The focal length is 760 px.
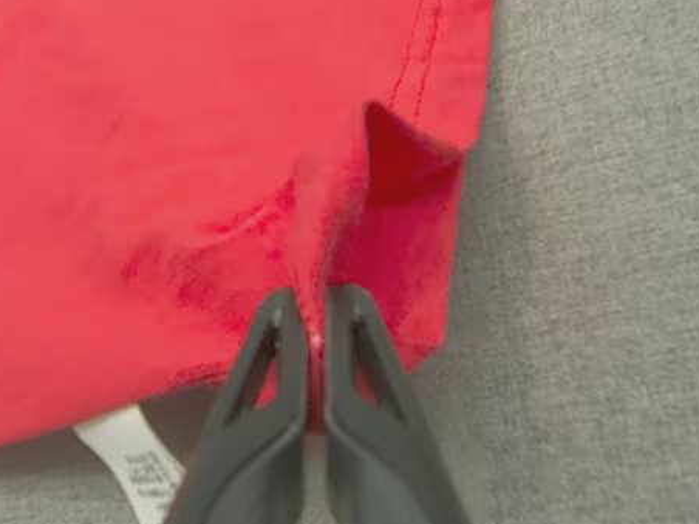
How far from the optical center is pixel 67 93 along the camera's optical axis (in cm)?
22.2

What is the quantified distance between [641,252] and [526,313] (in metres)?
0.021

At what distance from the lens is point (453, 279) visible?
14.6 cm

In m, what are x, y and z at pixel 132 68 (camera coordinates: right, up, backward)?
(-0.062, 0.055, -0.211)

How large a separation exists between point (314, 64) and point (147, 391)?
0.086 m

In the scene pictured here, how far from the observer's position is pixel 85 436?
6.10 inches

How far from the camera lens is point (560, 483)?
0.122m

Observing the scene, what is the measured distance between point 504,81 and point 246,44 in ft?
0.236

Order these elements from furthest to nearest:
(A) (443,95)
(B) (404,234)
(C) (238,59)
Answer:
(C) (238,59), (A) (443,95), (B) (404,234)

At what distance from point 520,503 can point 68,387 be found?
0.316ft

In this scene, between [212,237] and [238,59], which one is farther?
[238,59]

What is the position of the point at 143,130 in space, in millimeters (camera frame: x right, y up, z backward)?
(-54, 34, -194)

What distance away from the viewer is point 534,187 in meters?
0.147

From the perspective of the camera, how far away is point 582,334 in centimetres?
13.1

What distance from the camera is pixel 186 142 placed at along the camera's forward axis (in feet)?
0.602

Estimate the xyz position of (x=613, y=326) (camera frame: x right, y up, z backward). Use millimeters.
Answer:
(43, -11, -129)

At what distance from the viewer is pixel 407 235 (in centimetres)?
13.8

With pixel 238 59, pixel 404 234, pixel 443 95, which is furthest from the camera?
pixel 238 59

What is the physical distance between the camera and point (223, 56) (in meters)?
0.199

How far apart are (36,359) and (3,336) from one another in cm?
1.6

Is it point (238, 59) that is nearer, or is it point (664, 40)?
point (664, 40)

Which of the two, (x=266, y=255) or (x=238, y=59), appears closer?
(x=266, y=255)

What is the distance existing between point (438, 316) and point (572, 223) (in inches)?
1.23
